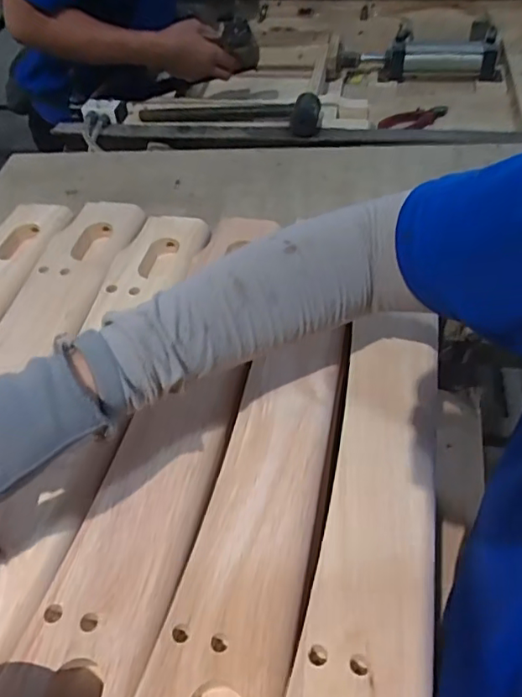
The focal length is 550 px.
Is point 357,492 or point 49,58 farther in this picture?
point 49,58

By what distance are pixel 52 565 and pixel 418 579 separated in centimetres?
21.6

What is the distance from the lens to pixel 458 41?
3.912 feet

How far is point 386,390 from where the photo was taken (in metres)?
0.405

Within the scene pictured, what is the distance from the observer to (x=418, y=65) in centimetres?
121.4

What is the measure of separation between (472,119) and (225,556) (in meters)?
1.051

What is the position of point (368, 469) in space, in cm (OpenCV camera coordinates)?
(7.0, 7.9, 36.1)

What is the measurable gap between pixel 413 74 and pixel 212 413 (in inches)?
43.55

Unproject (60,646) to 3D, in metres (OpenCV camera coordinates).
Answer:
(-0.110, 0.162, 0.302)

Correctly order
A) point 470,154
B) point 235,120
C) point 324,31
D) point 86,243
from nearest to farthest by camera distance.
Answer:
point 86,243
point 470,154
point 235,120
point 324,31

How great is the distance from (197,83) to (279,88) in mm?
214

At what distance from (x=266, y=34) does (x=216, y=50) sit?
0.365 metres

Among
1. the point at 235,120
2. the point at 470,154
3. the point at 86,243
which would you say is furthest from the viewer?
the point at 235,120

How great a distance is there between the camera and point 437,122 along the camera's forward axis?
3.572 feet

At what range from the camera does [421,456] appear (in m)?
0.364

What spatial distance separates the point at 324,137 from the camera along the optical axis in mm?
929

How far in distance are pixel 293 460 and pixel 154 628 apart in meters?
0.129

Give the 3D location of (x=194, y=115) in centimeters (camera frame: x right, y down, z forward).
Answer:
(-12.0, -42.1, 100.1)

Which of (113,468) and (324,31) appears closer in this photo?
(113,468)

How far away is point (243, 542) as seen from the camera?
13.24 inches

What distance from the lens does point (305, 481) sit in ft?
1.175

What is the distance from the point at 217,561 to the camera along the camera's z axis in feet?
1.085

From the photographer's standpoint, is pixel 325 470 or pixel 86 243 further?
pixel 86 243
